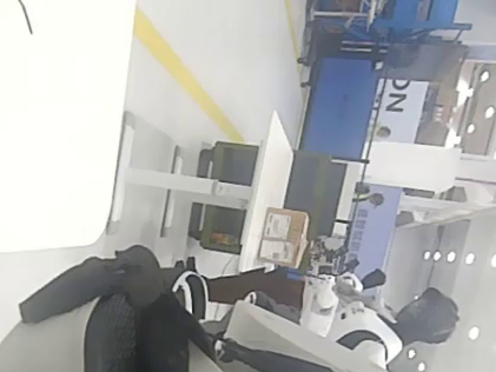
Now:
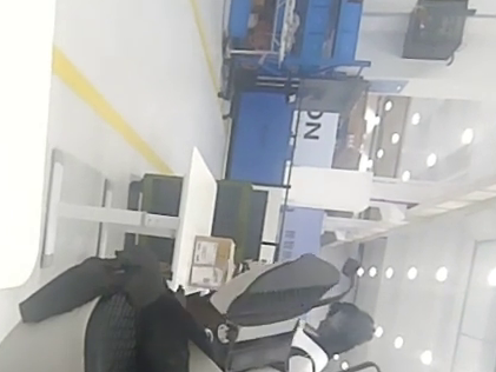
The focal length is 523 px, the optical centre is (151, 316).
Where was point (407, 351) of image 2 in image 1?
[482, 343]
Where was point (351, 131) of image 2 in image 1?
[440, 103]
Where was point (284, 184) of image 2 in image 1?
[362, 158]
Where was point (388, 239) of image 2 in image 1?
[471, 222]
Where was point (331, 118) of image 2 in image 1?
[419, 88]
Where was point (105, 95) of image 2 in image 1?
[179, 56]
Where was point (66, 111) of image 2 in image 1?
[138, 71]
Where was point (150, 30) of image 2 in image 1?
out of view
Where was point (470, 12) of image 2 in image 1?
out of view
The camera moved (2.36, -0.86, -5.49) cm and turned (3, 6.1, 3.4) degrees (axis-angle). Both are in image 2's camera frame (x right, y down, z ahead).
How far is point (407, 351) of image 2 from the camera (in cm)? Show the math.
Same point in image 1: (482, 343)
Lens distortion: small
Corrected for the turn = (482, 343) rotated by (-3, -6.1, -3.4) degrees = (411, 351)
Disparity in x = 411 - 407 = 4 px, too small to triangulate
Estimated depth ≈ 691.5 cm
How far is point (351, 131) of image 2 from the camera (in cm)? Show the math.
Same point in image 1: (440, 103)
Lens distortion: small
Corrected for the turn = (440, 103) rotated by (-3, -6.1, -3.4) degrees = (355, 130)
Disparity in x = 355 - 351 = 4 px, too small to triangulate
Estimated depth ≈ 627.5 cm
